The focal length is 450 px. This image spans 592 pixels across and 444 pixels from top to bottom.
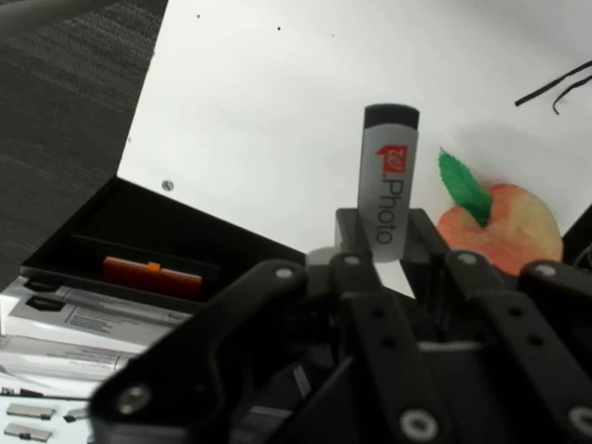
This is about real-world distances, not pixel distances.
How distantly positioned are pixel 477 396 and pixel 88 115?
1420mm

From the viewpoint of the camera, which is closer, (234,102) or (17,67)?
(234,102)

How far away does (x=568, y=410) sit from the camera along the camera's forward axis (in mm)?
69

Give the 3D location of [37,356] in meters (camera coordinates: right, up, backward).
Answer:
(-0.543, -0.284, -0.966)

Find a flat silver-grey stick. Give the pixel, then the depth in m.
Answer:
(386, 191), 0.158 m

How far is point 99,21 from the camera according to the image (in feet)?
3.926

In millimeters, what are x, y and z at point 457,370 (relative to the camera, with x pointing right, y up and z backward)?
(31, -29, -87)

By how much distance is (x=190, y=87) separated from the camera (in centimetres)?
26.1

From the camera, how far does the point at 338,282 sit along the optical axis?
11.2 cm

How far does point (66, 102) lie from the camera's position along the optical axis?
130.2 cm

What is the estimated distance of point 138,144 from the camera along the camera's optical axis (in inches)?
10.95

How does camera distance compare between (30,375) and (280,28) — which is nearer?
(280,28)

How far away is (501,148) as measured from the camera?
0.265m

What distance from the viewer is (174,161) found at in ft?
0.923

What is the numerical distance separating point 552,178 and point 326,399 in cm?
25.0

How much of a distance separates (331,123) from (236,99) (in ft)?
0.185

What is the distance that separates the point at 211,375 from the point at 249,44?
20.7cm
